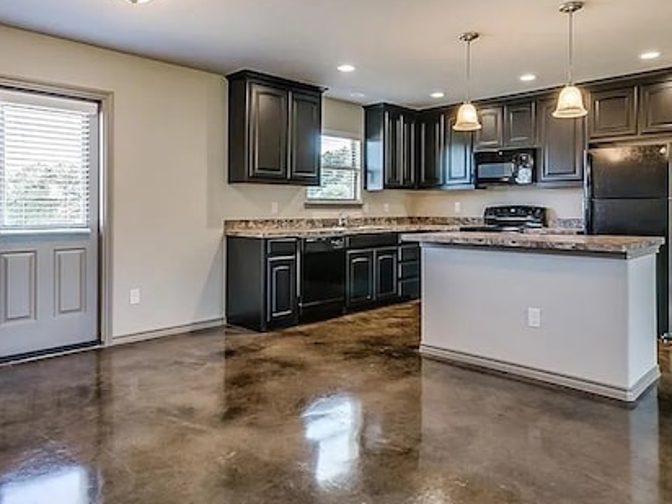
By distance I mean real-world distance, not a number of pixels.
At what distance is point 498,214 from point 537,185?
0.69 metres

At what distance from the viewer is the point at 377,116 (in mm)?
6734

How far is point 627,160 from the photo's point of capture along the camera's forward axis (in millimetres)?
4632

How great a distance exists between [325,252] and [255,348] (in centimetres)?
142

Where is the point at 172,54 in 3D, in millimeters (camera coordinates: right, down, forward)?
(-1382, -1672, 4527)

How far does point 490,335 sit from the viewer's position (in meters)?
3.78

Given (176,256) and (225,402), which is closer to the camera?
(225,402)

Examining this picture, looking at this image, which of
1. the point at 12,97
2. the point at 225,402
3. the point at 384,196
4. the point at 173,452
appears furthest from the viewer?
the point at 384,196

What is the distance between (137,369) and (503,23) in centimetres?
356

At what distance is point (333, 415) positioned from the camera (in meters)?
3.00

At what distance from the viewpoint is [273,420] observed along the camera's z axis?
294 cm

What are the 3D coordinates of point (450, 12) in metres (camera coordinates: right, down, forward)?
(0.76, -1.59, 3.48)

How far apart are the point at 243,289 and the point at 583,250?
3.10 metres

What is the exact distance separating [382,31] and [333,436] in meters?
2.82

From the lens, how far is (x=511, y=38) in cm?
401

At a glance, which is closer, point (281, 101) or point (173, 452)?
point (173, 452)

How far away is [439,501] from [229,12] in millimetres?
3111

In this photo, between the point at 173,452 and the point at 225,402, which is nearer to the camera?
the point at 173,452

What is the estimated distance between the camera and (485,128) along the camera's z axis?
6347 mm

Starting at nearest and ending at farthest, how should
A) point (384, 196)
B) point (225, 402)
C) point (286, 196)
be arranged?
point (225, 402) → point (286, 196) → point (384, 196)

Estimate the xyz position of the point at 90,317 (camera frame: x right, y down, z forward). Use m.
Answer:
(-2.02, 0.53, 4.55)

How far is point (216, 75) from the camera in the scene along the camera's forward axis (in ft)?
17.0

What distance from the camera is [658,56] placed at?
14.5 ft
